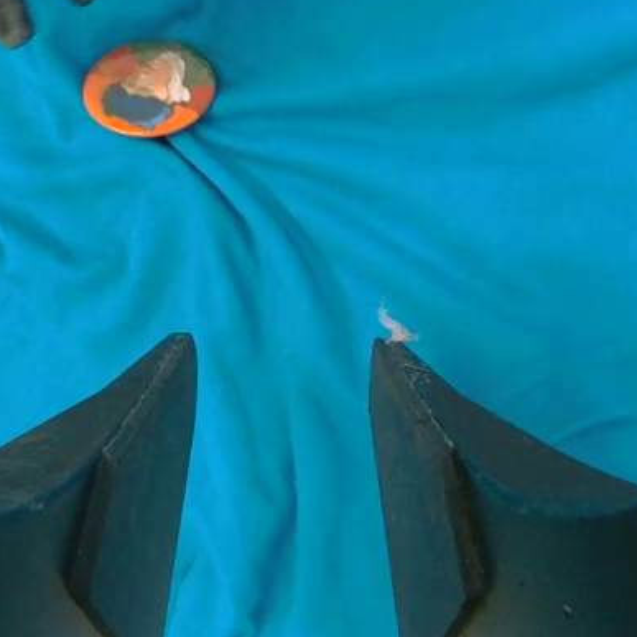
Question: Moving sideways, through which edge could the round orange pin leave the frame only after the longer trip: right or left?
Answer: right

Question: If only the right half of the picture were kept, would the round orange pin be cropped out?
Answer: yes

